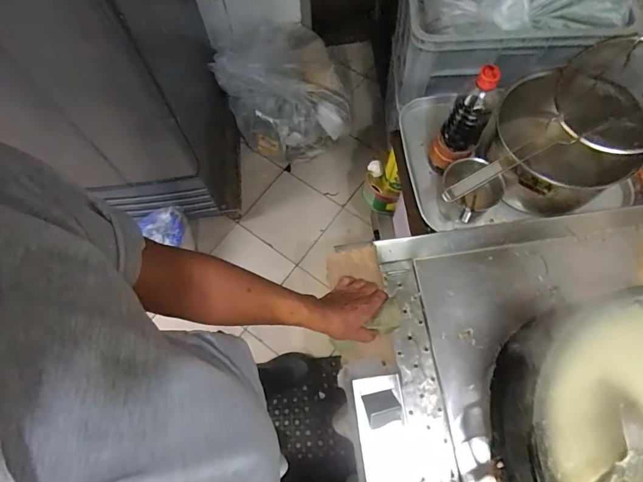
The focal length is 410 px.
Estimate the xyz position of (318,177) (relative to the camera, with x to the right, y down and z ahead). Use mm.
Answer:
(-11, -259, 1681)

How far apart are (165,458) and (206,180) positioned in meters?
1.264

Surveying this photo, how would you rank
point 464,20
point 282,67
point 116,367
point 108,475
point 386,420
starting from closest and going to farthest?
point 108,475 → point 116,367 → point 386,420 → point 464,20 → point 282,67

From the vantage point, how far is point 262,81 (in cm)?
142.3

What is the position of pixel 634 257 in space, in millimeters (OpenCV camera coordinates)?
(599, 32, 788)

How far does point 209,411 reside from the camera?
354 mm

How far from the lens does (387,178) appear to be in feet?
3.847

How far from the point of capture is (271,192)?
1662mm

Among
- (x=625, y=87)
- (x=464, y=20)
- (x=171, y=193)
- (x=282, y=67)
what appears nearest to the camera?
(x=625, y=87)

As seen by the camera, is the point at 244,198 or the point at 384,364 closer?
the point at 384,364

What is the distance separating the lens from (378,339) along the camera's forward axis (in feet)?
2.365

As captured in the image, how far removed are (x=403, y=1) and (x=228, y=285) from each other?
1.002m

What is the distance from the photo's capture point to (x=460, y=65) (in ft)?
3.349

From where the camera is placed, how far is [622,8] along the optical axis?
937 millimetres

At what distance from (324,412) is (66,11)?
4.103 feet

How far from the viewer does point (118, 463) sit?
242 mm

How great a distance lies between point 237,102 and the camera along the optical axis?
1480 mm

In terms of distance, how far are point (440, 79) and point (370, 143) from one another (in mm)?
736

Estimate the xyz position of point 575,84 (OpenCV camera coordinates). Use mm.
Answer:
(494, -305, 801)

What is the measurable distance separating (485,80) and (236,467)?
26.07 inches

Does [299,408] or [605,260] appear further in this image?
[299,408]

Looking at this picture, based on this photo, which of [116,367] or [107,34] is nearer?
[116,367]

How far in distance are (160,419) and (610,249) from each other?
849mm
